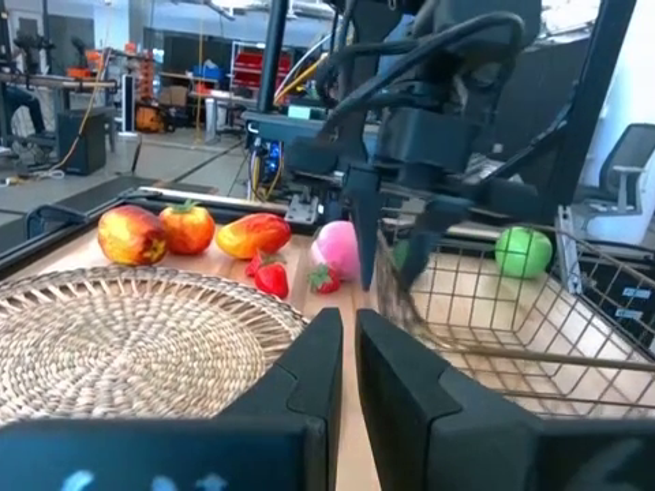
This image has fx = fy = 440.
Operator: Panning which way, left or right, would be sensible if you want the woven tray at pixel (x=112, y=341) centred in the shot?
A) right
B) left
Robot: B) left
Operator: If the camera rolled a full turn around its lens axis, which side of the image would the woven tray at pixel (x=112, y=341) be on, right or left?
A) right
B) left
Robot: B) left
